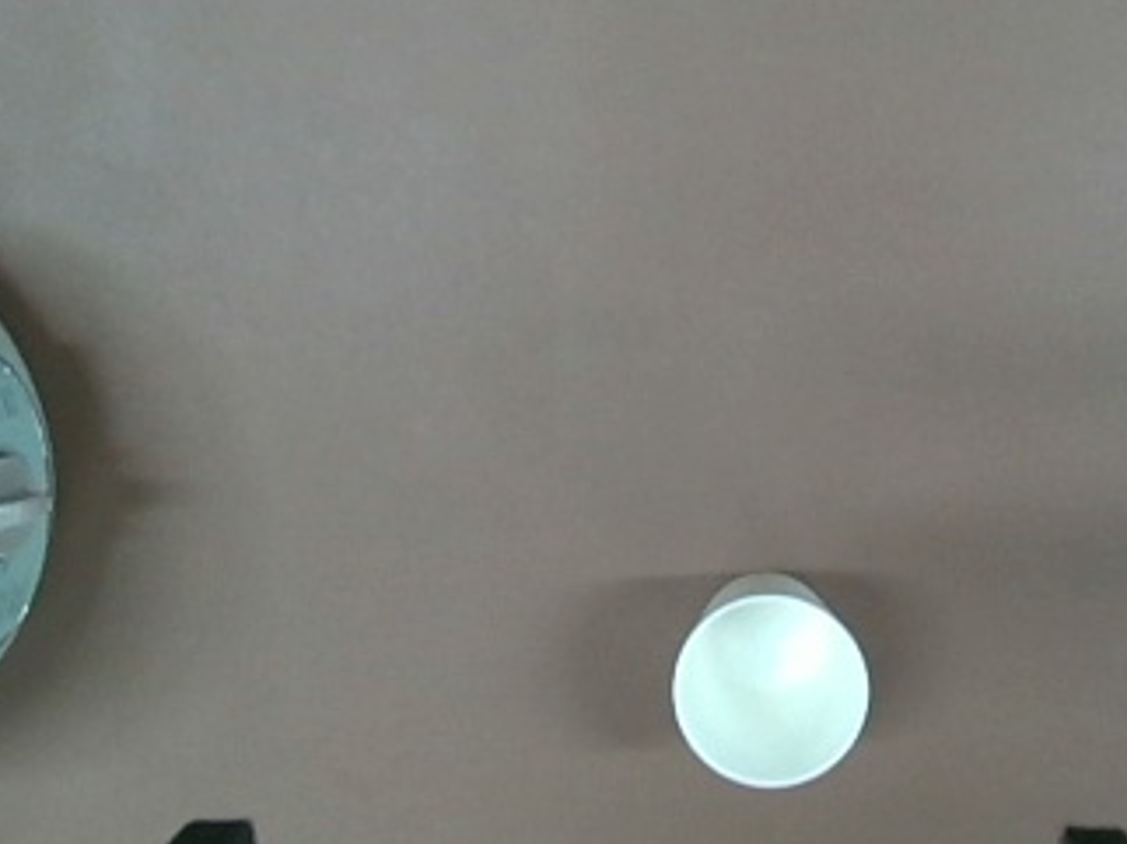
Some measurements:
### To grasp the cup at (x=775, y=684), what opening width is needed? Measure in inches.
approx. 3.0 in

### Along the viewing direction, how far away is the cup at (x=775, y=684)? Measure in inches.
approx. 21.4 in

